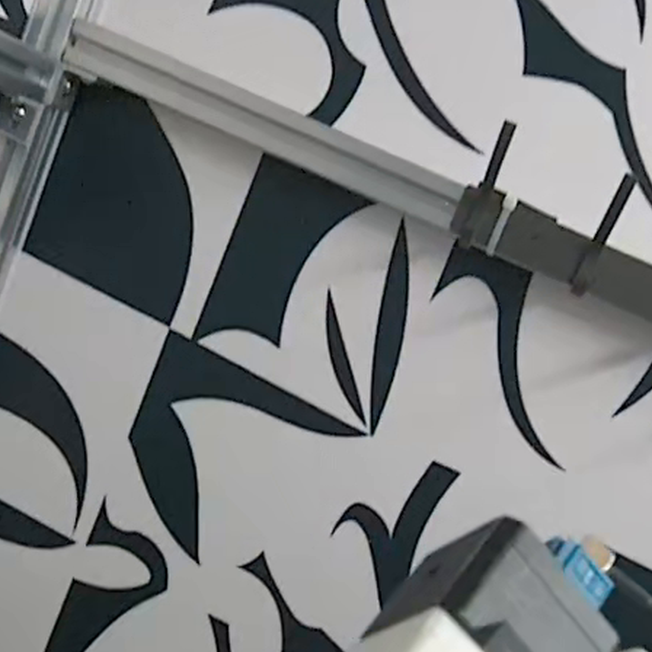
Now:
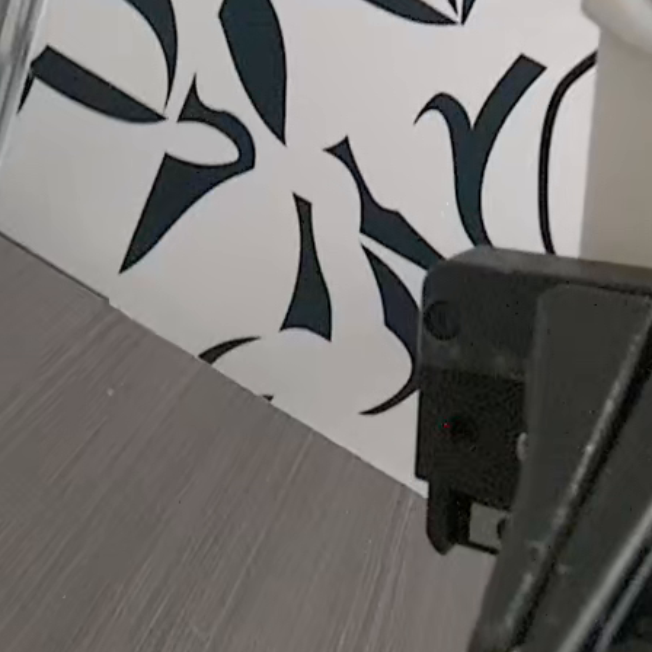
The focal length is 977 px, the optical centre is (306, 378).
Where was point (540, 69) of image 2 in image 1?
[454, 474]
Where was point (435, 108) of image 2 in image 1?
[352, 518]
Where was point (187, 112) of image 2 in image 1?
[96, 535]
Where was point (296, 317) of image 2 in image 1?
out of view
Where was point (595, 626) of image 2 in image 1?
out of view
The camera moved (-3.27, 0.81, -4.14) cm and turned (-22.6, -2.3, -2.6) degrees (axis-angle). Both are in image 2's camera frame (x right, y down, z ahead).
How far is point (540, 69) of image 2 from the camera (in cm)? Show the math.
Match in image 1: (454, 474)
Lens distortion: small, but non-square pixels can throw off triangulation
Depth by eye ≈ 67.9 cm
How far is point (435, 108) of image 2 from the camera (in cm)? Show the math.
Match in image 1: (352, 518)
Lens distortion: small, but non-square pixels can throw off triangulation
Depth by eye ≈ 70.8 cm
